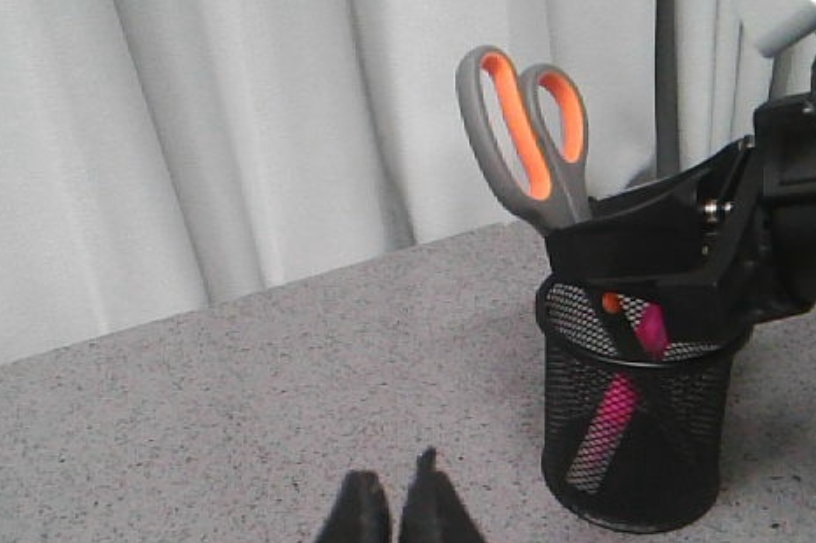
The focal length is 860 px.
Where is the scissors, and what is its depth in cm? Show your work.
Pixel: (552, 200)
Edge pixels: (503, 54), (561, 228)
Size in pixels = √((561 − 503)² + (228 − 54)²) = 183 px
Real size ≈ 7.5 cm
Distance from the camera = focal length × real size / size in pixels = 860 × 7.5 / 183 = 35.2 cm
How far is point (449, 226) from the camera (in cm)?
62.5
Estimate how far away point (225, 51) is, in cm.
49.3
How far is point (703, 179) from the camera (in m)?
0.301
